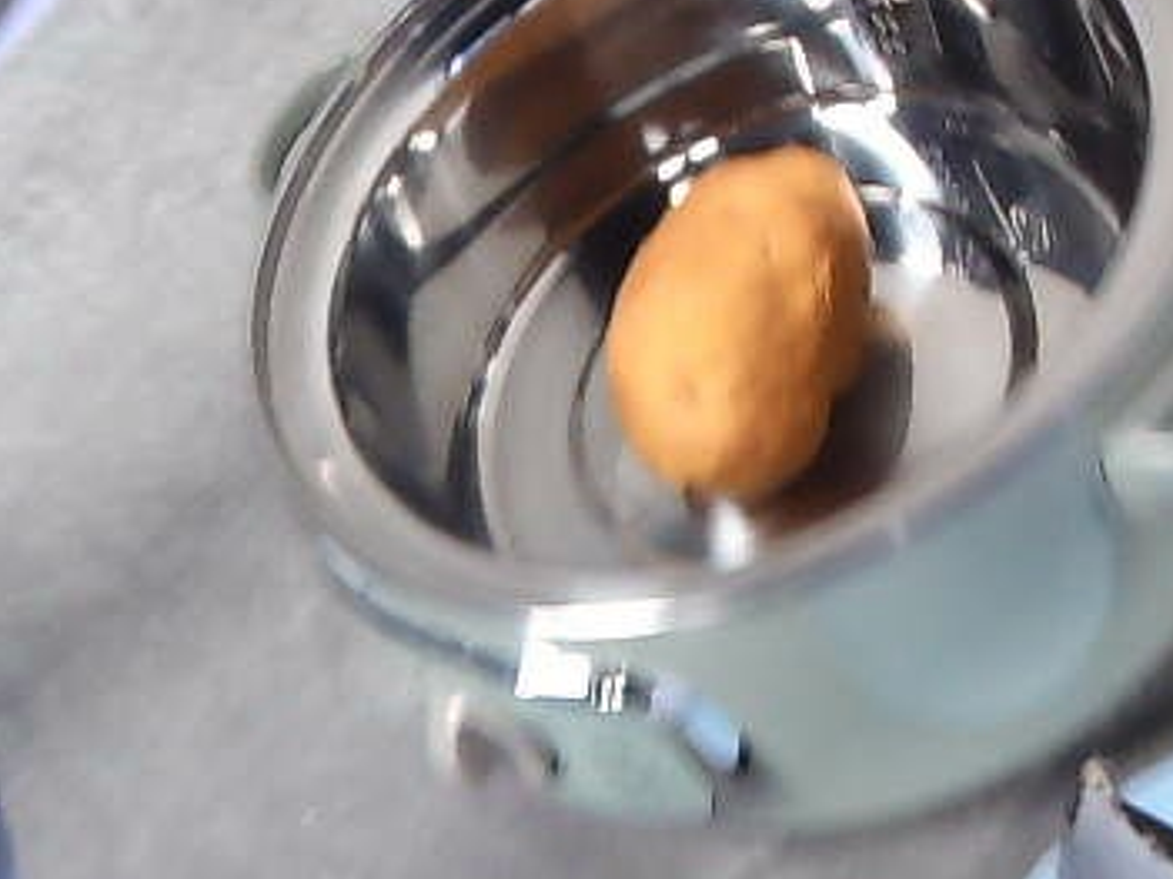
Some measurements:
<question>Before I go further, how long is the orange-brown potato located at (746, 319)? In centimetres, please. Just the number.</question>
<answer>9.3</answer>
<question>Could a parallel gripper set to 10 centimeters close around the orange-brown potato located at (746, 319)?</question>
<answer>Yes</answer>
